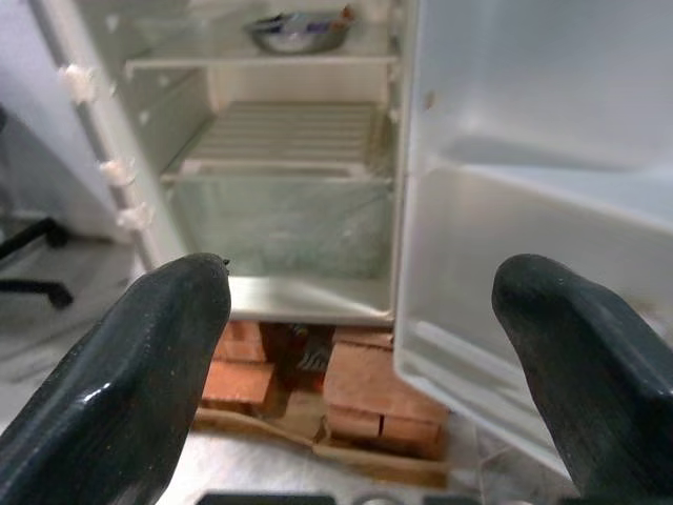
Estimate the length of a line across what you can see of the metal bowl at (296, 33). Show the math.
Physical size ≈ 13.3 cm
Endpoints: (251, 38), (351, 28)
Apparent size = √((351 − 251)² + (38 − 28)²) = 100 px
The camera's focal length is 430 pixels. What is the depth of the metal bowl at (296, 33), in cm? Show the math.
Distance = focal length × physical size / apparent size = 430 × 13.3 / 100 = 57.2 cm
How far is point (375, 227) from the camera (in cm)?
72.8
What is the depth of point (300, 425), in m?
0.839
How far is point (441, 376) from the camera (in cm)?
54.4
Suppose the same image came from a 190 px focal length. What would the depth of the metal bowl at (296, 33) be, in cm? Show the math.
Distance = focal length × physical size / apparent size = 190 × 13.3 / 100 = 25.3 cm
